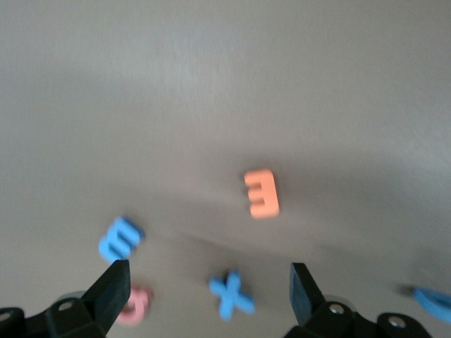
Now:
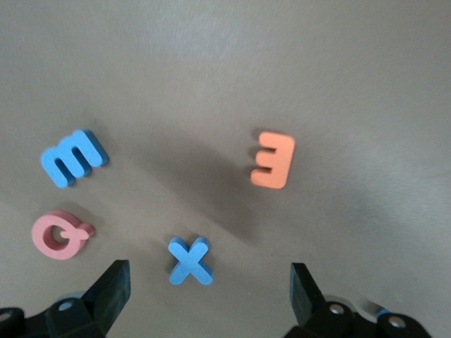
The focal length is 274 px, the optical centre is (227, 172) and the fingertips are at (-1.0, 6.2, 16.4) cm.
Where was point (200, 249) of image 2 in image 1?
[235, 281]
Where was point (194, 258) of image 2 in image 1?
[233, 291]
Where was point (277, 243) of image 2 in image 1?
[294, 258]
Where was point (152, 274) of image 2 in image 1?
[206, 318]
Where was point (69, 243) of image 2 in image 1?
[136, 309]
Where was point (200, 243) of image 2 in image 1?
[233, 277]
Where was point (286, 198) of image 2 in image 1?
[286, 219]
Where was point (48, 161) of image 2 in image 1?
[104, 248]
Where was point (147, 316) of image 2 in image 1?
out of view
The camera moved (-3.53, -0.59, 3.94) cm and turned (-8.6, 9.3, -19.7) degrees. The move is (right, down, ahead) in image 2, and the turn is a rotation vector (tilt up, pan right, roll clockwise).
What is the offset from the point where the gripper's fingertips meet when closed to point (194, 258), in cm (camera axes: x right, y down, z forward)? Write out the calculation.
In image 1: (233, 291)
Lens distortion: small
Corrected for the turn = (233, 291) rotated by (8.6, -9.3, 19.7) degrees = (157, 235)
Parallax in x = 157 - 194 = -37 px
Pixels from centre = 157 - 227 = -70 px
Depth = (focal length · move right - pixels from centre · move ahead) / parallax = (274 · (-3.53) - (-70) · 3.94) / (-37) = (-967.22 - (-275.8)) / (-37) = -691.42 / (-37) = 18.7 cm
Right of the camera = (x - centre x) · depth / focal length = (194 - 227) · 18.7 / 274 = -2.3 cm
Down from the camera = (y - centre y) · depth / focal length = (258 - 172) · 18.7 / 274 = 5.9 cm
Offset = (right, down, depth) - fingertips = (-2.3, 5.9, 18.7) - (-1.0, 6.2, 16.4) = (-1.3, -0.3, 2.3) cm
Between the fingers? no
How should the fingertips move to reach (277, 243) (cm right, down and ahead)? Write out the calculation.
In image 1: (294, 258)
Lens distortion: small
Corrected for the turn = (294, 258) rotated by (8.6, -9.3, 19.7) degrees = (223, 223)
Parallax in x = 223 - 277 = -54 px
Pixels from centre = 223 - 227 = -4 px
Depth = (focal length · move right - pixels from centre · move ahead) / parallax = (274 · (-3.53) - (-4) · 3.94) / (-54) = (-967.22 - (-15.76)) / (-54) = -951.46 / (-54) = 17.6 cm
Right of the camera = (x - centre x) · depth / focal length = (277 - 227) · 17.6 / 274 = 3.2 cm
Down from the camera = (y - centre y) · depth / focal length = (243 - 172) · 17.6 / 274 = 4.6 cm
Offset = (right, down, depth) - fingertips = (3.2, 4.6, 17.6) - (-1.0, 6.2, 16.4) = (4.2, -1.6, 1.2) cm
Between the fingers? maybe
